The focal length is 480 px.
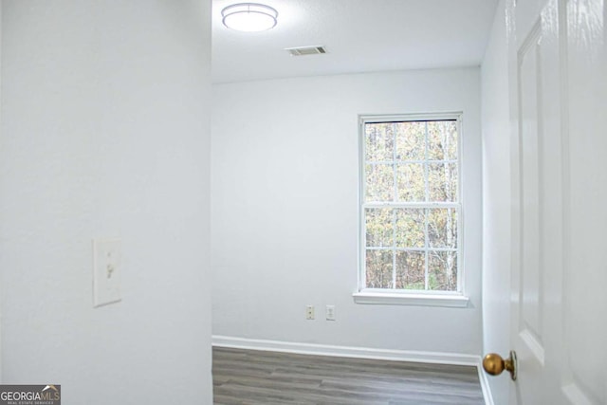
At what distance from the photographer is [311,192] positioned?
14.6ft

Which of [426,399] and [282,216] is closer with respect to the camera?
[426,399]

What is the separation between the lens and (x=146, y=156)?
45.2 inches

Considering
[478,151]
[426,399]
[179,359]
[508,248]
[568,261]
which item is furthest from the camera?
[478,151]

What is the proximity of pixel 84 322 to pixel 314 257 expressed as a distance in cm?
354

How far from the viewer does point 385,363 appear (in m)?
4.12

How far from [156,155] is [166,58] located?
0.26 m

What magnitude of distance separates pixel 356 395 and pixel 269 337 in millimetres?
1320

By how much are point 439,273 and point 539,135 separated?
3509 millimetres

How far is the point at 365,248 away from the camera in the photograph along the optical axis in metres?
4.41

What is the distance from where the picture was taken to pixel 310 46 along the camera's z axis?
3578 mm

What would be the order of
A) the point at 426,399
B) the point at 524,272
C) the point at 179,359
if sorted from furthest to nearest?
the point at 426,399
the point at 179,359
the point at 524,272

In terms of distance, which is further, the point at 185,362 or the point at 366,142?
the point at 366,142

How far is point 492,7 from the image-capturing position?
2865 millimetres

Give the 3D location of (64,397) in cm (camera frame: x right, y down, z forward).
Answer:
(-44, 36, 89)

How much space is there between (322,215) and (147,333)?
3.31 m

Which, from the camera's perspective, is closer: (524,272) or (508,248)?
(524,272)

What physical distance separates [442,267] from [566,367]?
11.9ft

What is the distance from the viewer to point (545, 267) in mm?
894

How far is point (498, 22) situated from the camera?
111 inches

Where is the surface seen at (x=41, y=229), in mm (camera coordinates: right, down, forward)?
(-454, 46, 834)

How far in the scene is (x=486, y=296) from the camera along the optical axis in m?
3.56

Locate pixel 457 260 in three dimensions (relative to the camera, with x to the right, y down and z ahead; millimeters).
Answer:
(1356, 509, 4238)
